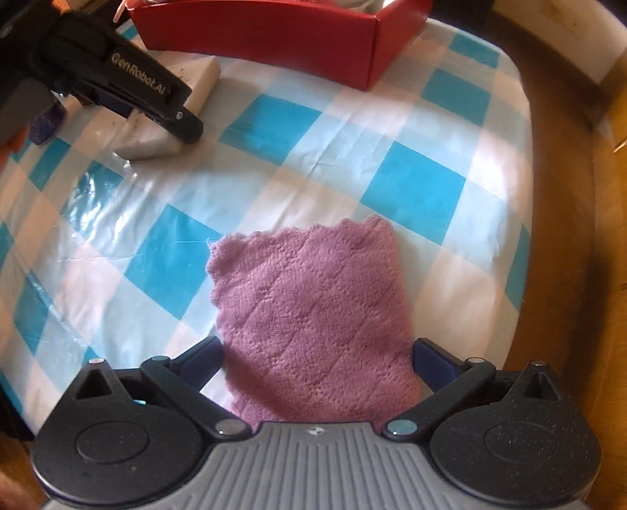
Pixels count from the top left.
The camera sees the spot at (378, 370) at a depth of 0.130 meters.
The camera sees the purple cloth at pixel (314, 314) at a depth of 0.131 meters.
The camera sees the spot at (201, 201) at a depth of 0.173 meters.
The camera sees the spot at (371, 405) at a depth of 0.126 meters.
